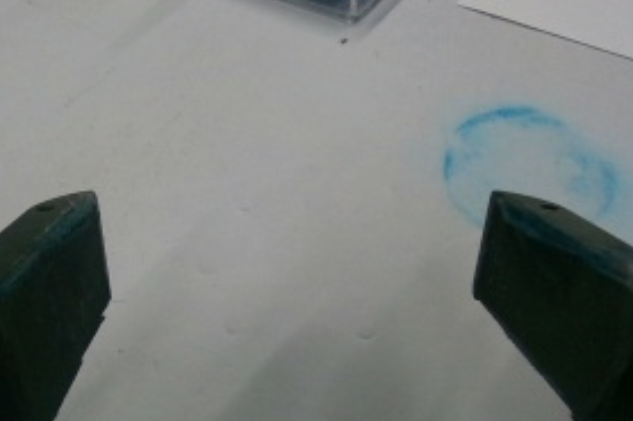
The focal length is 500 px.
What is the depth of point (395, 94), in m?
0.17
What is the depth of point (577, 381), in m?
0.08
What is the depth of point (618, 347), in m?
0.07
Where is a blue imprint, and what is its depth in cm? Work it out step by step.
Location: (520, 153)
Edges: (444, 168), (605, 159)
Apparent size = √((605 − 444)² + (168 − 159)²) = 161 px
Real size ≈ 4.5 cm
Distance from the camera = focal length × real size ÷ apparent size = 500 × 4.5 ÷ 161 = 14.0 cm
